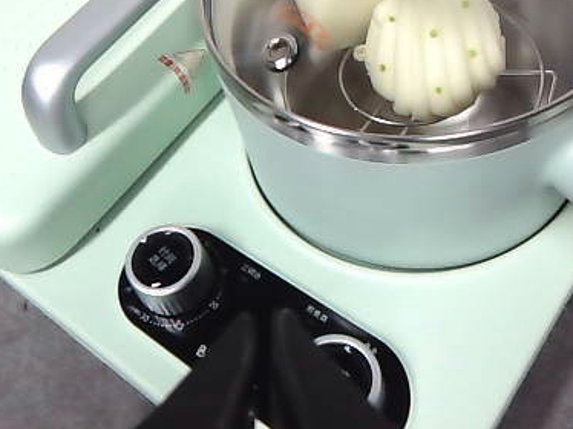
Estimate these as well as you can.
As far as I can tell, the point at [196, 265] is 28 cm from the camera.
In camera coordinates, the point at [478, 95] has a depth of 27 cm.
Looking at the point at [155, 261] and the point at [232, 420], the one further back is the point at [155, 261].
